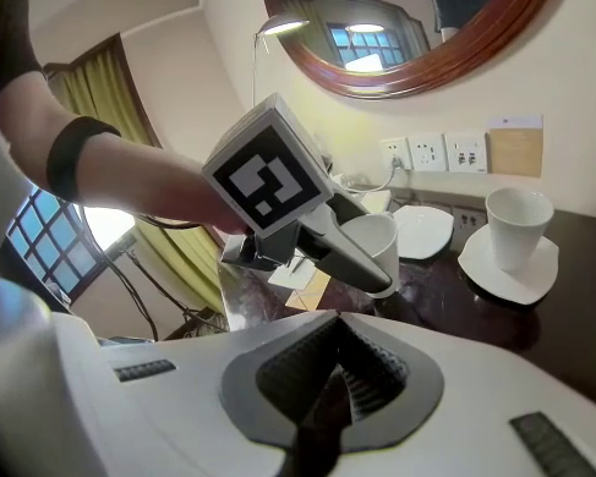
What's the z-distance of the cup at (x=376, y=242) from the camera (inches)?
The cup at (x=376, y=242) sits about 8.6 in away.
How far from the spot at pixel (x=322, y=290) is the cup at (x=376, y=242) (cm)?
The distance is about 15.6 cm.
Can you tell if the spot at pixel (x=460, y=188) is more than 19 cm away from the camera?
yes
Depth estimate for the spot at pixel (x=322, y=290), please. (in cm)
33.4 cm or so.
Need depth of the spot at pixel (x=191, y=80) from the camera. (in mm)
The depth is 877 mm.
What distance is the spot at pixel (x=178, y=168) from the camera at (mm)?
About 138 mm from the camera.
